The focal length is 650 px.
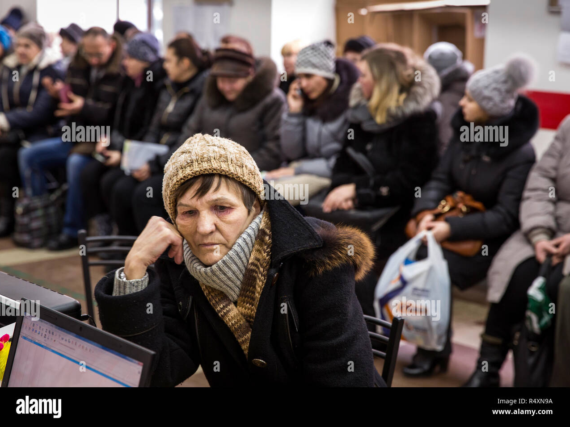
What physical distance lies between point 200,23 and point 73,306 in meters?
6.77

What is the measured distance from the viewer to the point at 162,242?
1.47 meters

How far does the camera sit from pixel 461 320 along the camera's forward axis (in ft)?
12.7

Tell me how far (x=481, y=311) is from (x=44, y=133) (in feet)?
13.2

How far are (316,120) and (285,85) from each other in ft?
3.90

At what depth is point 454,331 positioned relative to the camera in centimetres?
374

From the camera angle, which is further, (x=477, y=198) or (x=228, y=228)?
(x=477, y=198)

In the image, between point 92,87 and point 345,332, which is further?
point 92,87

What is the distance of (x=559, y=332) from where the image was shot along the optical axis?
2738mm

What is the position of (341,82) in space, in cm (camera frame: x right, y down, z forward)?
(35, -81, 402)

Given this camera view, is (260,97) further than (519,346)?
Yes

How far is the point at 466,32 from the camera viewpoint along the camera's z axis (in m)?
5.77

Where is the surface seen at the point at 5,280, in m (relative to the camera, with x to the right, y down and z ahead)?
(-0.69, 0.16, 1.60)

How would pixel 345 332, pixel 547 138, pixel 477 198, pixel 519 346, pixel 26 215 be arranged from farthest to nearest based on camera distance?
1. pixel 26 215
2. pixel 547 138
3. pixel 477 198
4. pixel 519 346
5. pixel 345 332

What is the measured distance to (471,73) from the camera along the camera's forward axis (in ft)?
13.9

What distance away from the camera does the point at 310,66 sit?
3944 mm

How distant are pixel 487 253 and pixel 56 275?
3.00 meters

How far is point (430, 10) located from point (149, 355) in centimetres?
571

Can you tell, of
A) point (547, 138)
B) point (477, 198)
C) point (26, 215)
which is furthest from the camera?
point (26, 215)

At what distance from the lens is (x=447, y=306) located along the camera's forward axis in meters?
3.05

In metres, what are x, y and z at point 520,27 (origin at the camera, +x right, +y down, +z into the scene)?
(1.52, -1.20, 4.18)

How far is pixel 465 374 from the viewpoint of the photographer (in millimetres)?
3282
